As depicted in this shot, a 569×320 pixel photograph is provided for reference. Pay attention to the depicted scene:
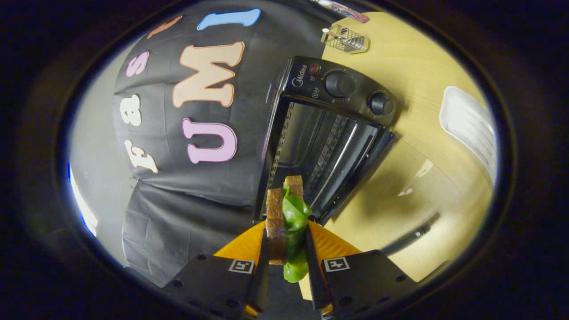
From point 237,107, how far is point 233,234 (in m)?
0.862

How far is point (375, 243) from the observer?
0.194 meters

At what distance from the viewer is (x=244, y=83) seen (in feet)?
1.662

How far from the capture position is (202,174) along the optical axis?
0.802 meters

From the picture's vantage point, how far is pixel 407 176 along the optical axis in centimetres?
17.0

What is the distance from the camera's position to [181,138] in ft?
2.034

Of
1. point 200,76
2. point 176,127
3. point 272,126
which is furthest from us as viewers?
point 176,127

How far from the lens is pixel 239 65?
438mm

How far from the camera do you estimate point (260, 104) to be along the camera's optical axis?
59.3 centimetres

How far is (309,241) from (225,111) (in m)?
0.668

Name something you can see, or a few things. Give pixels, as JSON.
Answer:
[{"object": "small wire basket", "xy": [346, 39]}, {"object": "oven", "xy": [329, 133]}, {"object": "white tray", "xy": [471, 124]}, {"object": "sandwich", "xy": [284, 222]}, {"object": "tabletop", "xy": [422, 66]}]

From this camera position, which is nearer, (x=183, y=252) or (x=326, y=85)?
(x=326, y=85)

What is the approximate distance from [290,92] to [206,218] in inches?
40.45

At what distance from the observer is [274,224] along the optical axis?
0.115 metres

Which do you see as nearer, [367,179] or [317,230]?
[317,230]

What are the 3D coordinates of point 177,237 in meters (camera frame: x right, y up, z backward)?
(-0.760, -0.562, -0.660)

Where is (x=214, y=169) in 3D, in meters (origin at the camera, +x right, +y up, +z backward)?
(-0.438, -0.022, -0.797)

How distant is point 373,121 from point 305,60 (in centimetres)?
12.6
